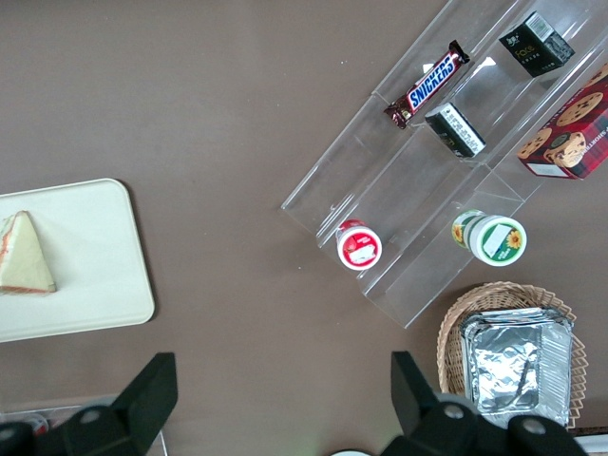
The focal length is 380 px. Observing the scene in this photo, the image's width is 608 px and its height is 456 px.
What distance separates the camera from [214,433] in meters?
0.697

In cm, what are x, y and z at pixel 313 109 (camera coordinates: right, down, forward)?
(0.6, -18.1, 58.9)

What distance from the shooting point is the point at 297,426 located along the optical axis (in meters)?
0.689

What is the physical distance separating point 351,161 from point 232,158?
192mm

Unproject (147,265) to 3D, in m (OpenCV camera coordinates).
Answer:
(-0.275, 0.069, 0.641)

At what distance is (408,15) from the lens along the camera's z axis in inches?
22.07

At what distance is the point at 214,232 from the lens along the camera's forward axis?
0.628 m

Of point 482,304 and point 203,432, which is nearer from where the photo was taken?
point 482,304

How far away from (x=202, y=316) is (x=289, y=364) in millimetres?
174

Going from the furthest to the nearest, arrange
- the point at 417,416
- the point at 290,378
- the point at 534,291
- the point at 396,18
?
the point at 290,378, the point at 534,291, the point at 396,18, the point at 417,416

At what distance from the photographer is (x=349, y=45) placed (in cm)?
57.0

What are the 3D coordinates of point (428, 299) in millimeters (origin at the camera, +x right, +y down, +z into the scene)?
(175, 110, 555)

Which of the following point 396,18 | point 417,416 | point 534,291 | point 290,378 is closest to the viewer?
point 417,416

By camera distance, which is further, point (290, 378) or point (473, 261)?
point (290, 378)

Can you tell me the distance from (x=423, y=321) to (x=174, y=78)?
1.879 feet

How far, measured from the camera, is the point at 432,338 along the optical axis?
667 millimetres

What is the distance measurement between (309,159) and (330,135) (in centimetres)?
5.0

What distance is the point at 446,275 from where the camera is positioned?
0.564 m

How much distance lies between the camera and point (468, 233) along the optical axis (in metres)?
0.409

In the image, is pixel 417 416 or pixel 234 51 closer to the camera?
pixel 417 416

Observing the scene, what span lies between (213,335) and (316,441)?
0.898ft

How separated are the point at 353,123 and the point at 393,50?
120 mm

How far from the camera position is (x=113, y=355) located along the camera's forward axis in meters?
0.675
